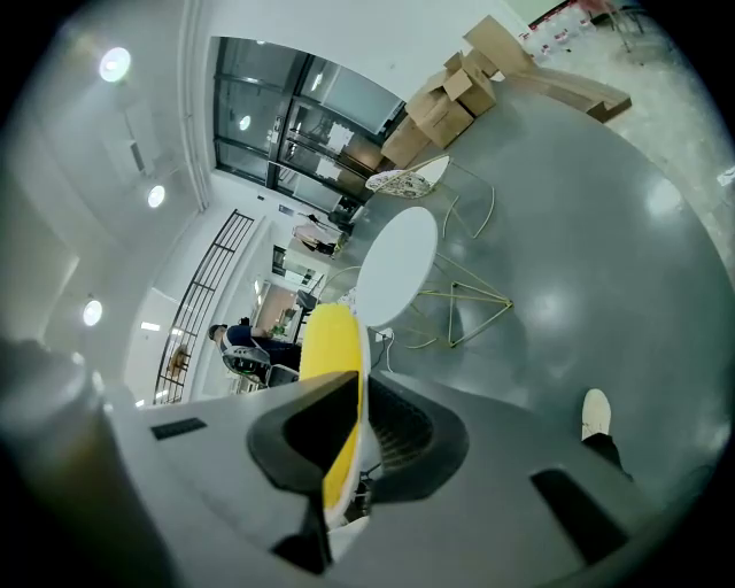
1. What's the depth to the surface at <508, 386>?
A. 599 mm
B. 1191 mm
A. 599 mm
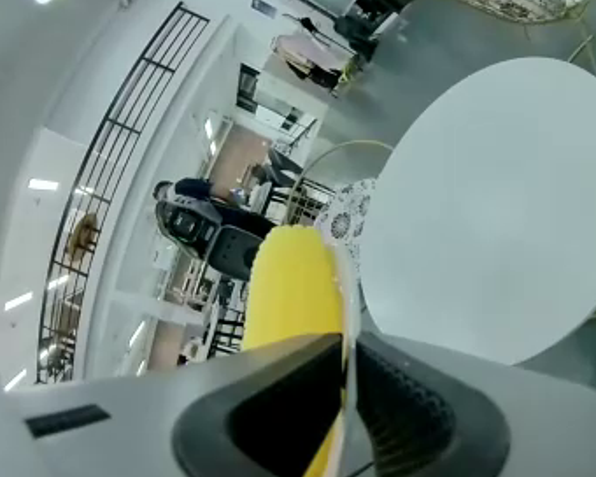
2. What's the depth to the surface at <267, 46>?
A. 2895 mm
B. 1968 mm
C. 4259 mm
C. 4259 mm
